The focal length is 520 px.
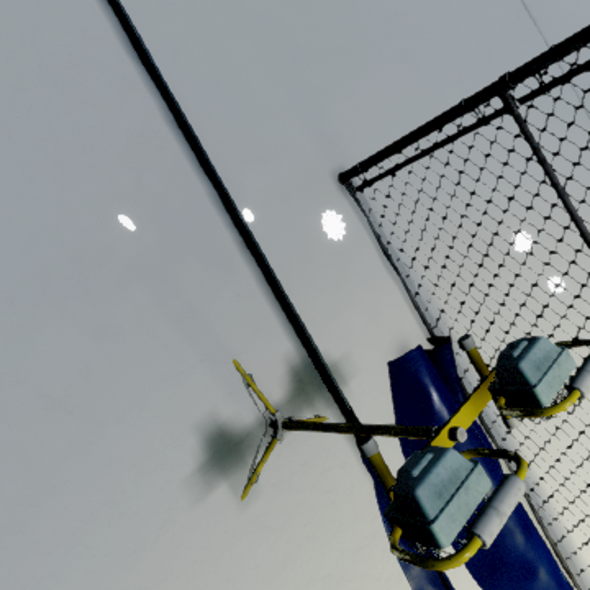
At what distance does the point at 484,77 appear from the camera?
211 inches

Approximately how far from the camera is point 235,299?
3.48m

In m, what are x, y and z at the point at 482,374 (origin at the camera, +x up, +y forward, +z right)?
(-0.34, 2.50, 0.83)

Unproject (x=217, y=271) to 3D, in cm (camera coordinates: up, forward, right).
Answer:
(17, 344, -52)

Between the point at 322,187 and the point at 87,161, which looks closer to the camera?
the point at 87,161

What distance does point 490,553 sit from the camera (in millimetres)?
3934

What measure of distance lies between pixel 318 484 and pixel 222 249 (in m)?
1.64

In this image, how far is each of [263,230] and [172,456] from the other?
1.50m

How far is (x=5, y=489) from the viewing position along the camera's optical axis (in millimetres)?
2599

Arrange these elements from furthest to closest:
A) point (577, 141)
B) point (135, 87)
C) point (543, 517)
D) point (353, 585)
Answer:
point (577, 141), point (543, 517), point (353, 585), point (135, 87)

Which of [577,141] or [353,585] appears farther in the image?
[577,141]

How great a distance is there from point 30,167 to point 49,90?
0.54 m

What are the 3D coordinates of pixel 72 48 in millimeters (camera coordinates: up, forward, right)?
(1609, 3131, -1450)

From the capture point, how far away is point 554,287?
333 centimetres

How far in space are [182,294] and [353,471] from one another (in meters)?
1.67

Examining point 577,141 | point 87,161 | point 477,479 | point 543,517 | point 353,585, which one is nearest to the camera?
point 477,479

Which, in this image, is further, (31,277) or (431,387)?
(431,387)

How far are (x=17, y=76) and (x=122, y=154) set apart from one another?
2.53ft

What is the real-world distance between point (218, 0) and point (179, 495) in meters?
3.38

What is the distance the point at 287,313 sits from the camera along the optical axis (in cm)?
365

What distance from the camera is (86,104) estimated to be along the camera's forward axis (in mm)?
3115

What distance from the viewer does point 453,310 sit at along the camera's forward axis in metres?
4.39

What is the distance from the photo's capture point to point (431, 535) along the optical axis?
1.77 meters
